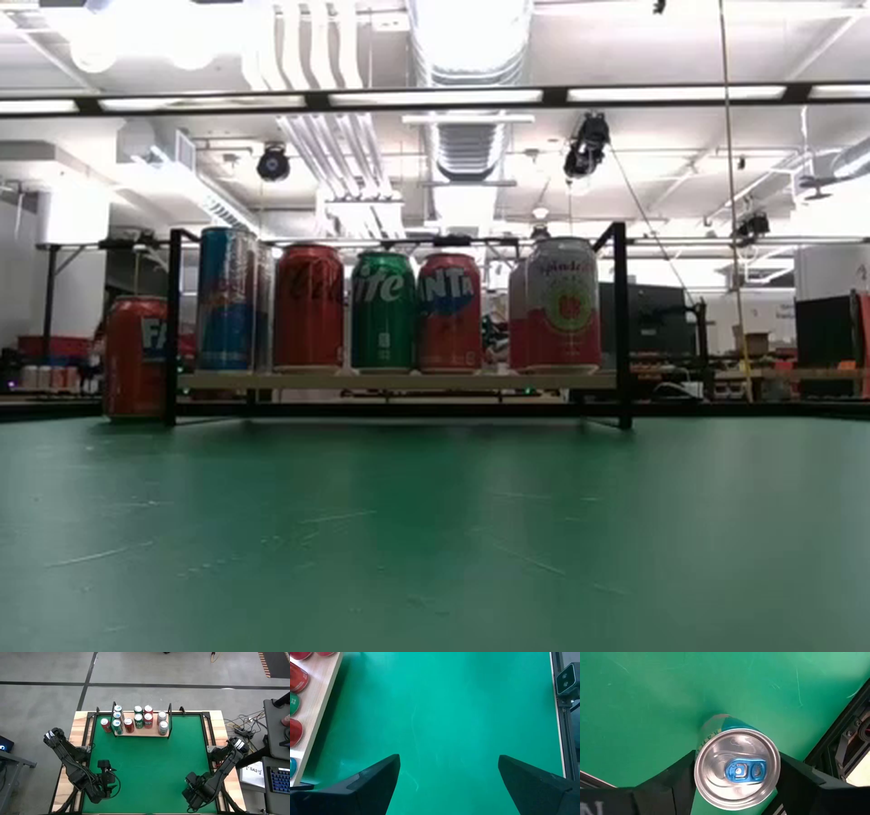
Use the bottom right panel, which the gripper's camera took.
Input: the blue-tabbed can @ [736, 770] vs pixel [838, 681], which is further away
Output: Pixel [838, 681] is farther.
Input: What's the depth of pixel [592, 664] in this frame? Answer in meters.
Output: Depth: 0.179 m.
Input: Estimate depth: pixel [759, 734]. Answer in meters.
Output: 0.086 m from the camera.
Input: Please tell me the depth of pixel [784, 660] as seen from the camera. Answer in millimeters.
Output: 208 mm from the camera.
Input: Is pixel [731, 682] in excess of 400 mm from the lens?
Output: no
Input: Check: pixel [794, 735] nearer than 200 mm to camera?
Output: no
